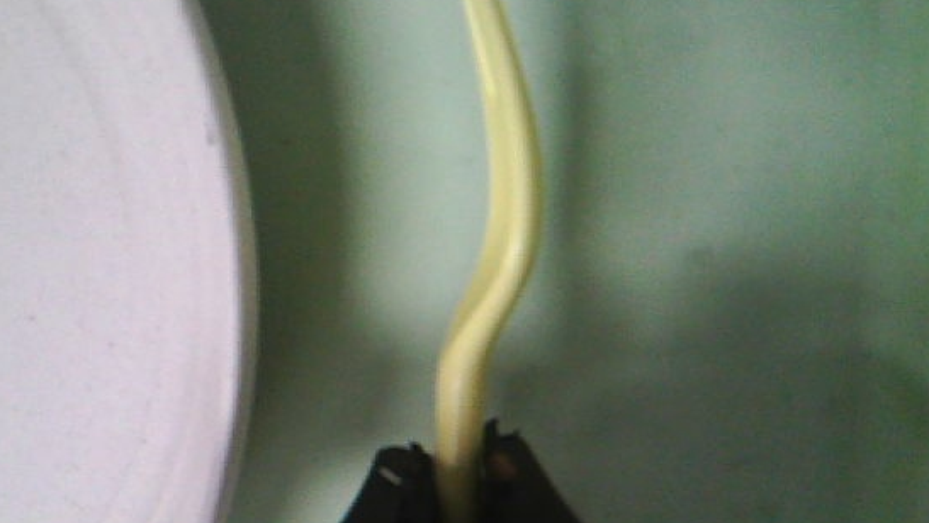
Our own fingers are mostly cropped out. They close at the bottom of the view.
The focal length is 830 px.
The plate at (77, 265) — how much sideways and how much up or down to line up, in cm?
7 centimetres left / 2 centimetres up

How far forward until the jaws are level with the plate at (77, 265), in cm?
5 centimetres

